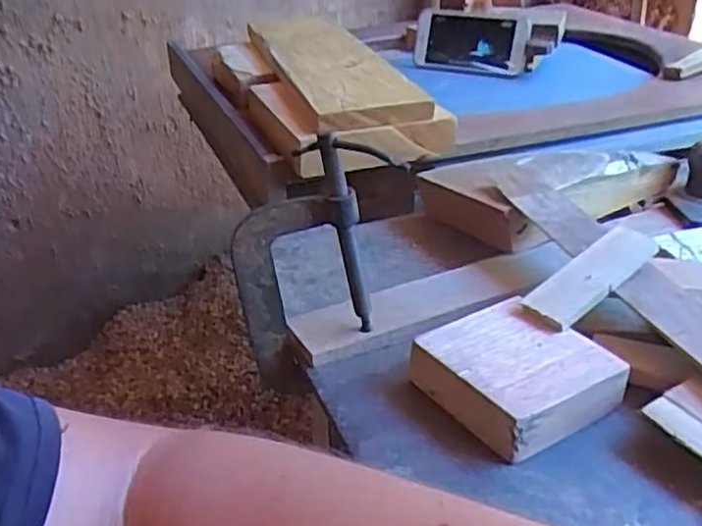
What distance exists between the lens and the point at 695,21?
50.83 inches

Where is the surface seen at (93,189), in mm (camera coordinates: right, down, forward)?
(-486, -138, 1338)

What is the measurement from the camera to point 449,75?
101.6 centimetres

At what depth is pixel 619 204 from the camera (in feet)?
2.047

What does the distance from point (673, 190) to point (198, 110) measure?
542 millimetres

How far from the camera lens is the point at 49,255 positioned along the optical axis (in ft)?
4.515

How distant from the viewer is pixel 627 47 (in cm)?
103.3

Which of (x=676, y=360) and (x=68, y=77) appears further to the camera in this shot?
(x=68, y=77)

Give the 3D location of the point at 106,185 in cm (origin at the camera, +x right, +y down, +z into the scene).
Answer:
(-46.4, -14.6, 134.6)

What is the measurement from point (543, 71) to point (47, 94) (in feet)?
2.652

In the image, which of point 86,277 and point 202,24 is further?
point 86,277

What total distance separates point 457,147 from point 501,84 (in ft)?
1.054

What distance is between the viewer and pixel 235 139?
2.533 feet

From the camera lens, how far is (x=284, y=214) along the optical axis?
45.1 centimetres

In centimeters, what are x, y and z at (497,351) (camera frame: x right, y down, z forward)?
(8.8, 5.3, 44.1)

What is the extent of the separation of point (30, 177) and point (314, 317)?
960 millimetres

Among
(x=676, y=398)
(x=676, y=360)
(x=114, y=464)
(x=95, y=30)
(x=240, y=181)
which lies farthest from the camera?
(x=95, y=30)

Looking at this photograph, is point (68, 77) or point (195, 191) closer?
point (68, 77)

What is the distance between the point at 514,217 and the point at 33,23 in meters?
0.943

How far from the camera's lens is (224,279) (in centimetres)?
148.8

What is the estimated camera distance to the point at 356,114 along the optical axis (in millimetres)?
653

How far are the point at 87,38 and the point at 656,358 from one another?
1062 millimetres

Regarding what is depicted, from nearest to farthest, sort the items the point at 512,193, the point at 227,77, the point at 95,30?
the point at 512,193, the point at 227,77, the point at 95,30
